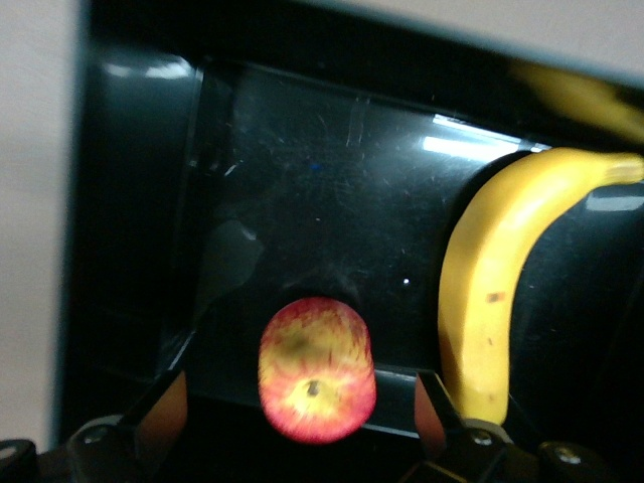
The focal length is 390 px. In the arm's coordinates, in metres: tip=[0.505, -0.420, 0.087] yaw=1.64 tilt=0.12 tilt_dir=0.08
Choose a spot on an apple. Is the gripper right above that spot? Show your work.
Apple: pixel (318, 369)
Where the gripper would land: (304, 359)
Offset right in the picture: about 0.008 m
Offset up in the picture: about -0.006 m
Picture right, in the arm's axes = (cos(yaw), sin(yaw)) = (cos(1.64), sin(1.64)) = (-0.069, 0.998)
Picture up, in the arm's axes = (-sin(yaw), cos(yaw)) = (-0.998, -0.069)
Move = offset right * picture right + offset up * picture up = 0.008 * (-0.069, 0.998) + (-0.006) * (-0.998, -0.069) = (0.005, 0.008) m
Goal = tip + move = (0.505, -0.420) + (0.005, 0.008) = (0.510, -0.412) m
Length of the move = sqrt(0.005^2 + 0.008^2) = 0.009 m
Lined up (within 0.02 m)? 0.009 < 0.02, so yes
